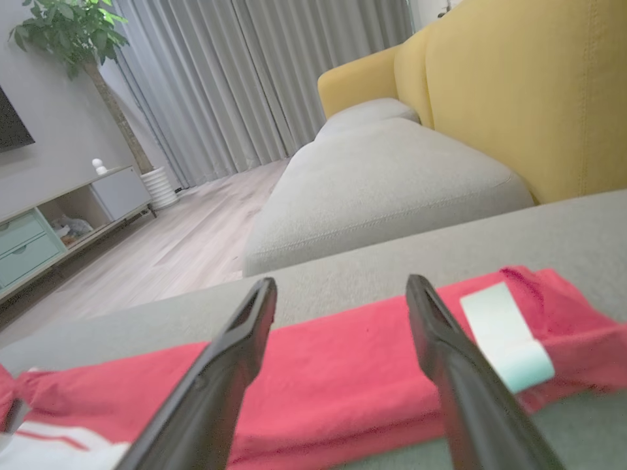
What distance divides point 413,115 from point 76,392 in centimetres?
172.1

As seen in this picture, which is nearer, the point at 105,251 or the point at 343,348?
the point at 343,348

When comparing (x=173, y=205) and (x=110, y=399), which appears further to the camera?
(x=173, y=205)

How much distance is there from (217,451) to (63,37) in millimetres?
3788

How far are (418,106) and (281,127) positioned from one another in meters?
2.21

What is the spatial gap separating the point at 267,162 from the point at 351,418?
3.77 meters

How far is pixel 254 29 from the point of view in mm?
3279

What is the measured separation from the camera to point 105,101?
305.4cm

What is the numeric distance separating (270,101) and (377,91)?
1.37 metres

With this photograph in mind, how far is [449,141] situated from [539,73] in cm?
33.0

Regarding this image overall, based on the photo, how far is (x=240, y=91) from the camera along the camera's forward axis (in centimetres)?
352.7

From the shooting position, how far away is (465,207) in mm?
542

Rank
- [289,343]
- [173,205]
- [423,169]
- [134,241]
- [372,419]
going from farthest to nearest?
1. [173,205]
2. [134,241]
3. [423,169]
4. [289,343]
5. [372,419]

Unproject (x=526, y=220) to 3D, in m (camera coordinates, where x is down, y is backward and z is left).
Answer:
(-0.017, -0.337, -0.234)

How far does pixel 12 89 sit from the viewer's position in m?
2.47

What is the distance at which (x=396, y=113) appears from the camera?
1.68 m

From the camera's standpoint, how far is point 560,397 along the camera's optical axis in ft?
0.51

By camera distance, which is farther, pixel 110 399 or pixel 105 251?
pixel 105 251

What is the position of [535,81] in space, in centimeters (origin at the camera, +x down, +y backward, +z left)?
(-24.5, -49.8, -35.3)

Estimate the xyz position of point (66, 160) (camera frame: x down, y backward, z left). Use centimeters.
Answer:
(-60.0, -275.5, 198.7)

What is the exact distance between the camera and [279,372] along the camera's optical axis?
22.5 centimetres

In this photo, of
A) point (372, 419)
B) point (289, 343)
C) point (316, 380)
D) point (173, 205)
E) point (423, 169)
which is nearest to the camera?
point (372, 419)

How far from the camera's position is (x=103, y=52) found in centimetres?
285.2
